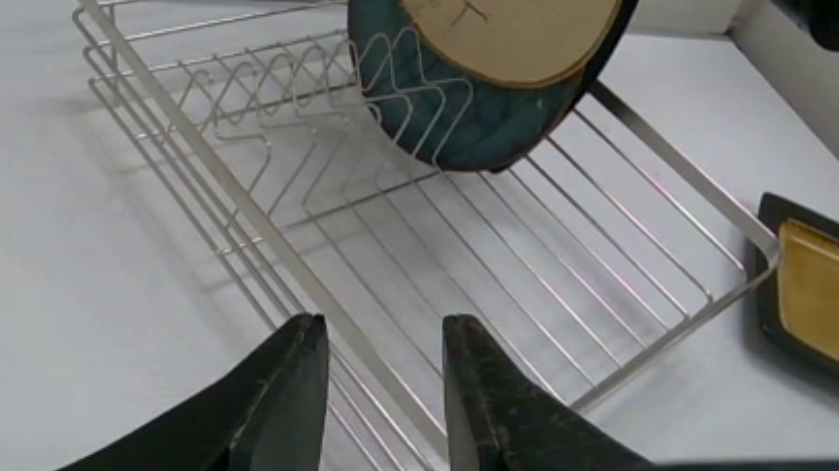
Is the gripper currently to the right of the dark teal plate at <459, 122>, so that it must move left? No
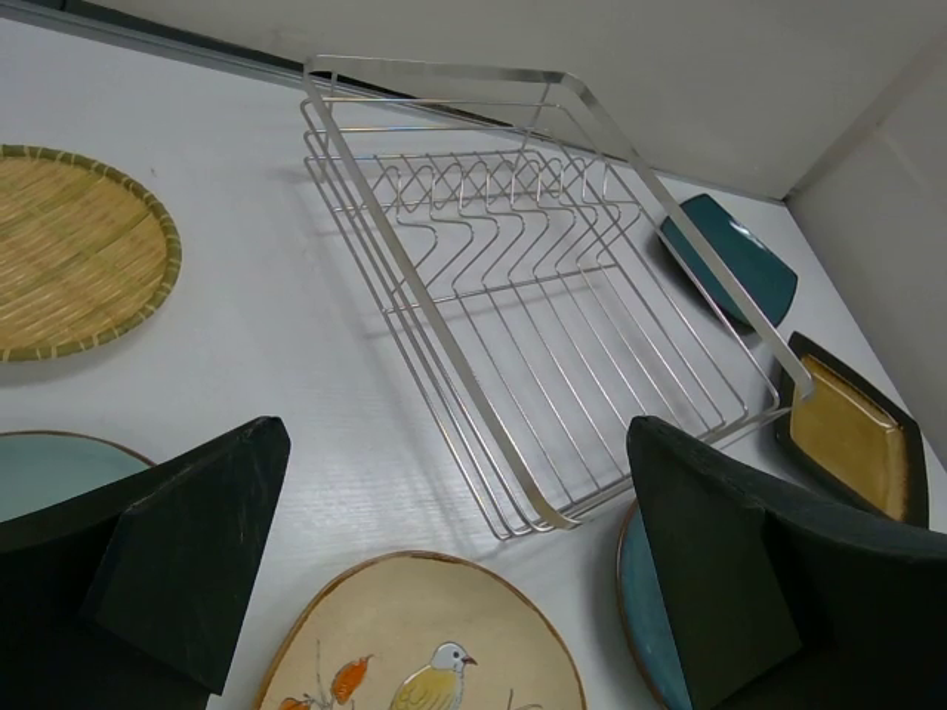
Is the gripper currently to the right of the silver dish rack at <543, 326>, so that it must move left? No
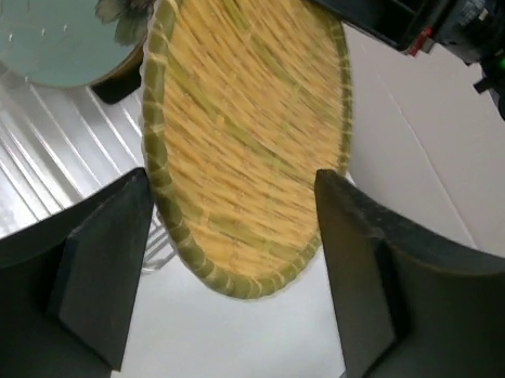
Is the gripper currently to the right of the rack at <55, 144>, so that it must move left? Yes
